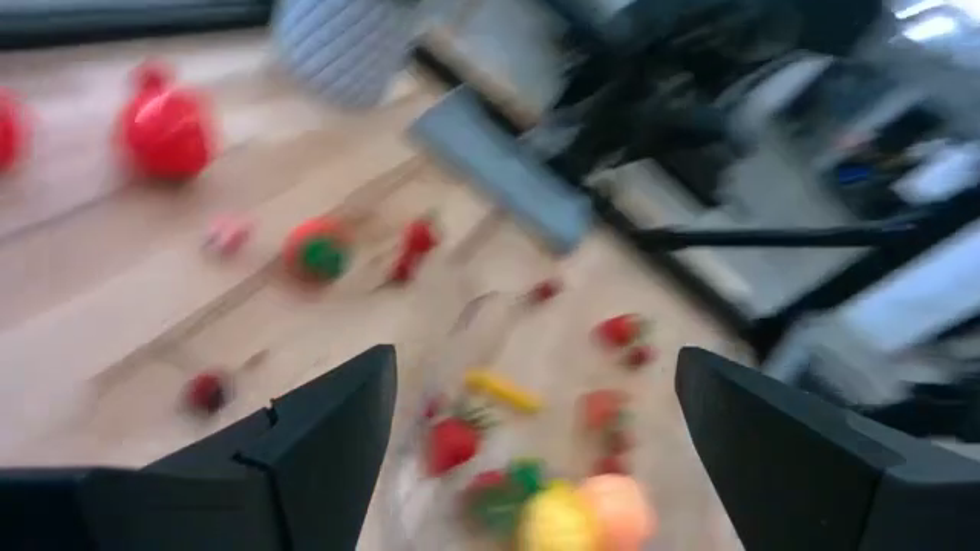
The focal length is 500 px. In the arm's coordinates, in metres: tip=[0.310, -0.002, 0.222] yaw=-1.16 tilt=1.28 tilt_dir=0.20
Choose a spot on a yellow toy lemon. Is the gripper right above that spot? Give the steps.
Yellow toy lemon: at (559, 528)
Where the gripper would land: below the image
Gap right in the image ≈ 0.159 m
Gap up in the image ≈ 0.064 m
Image right, in the arm's axes = (cos(yaw), sin(yaw)) = (cos(-1.16), sin(-1.16)) = (0.399, -0.917)
Image up, in the arm's axes = (-sin(yaw), cos(yaw)) = (0.917, 0.399)
Move = gap right · image right + gap up · image up = 0.159 · (0.399, -0.917) + 0.064 · (0.917, 0.399) = (0.122, -0.120) m
Goal = tip + move = (0.310, -0.002) + (0.122, -0.120) = (0.432, -0.122) m
Distance to move = √(0.122² + (-0.120)²) = 0.171 m
Lined up (within 0.02 m)? 0.171 ≥ 0.02, so no
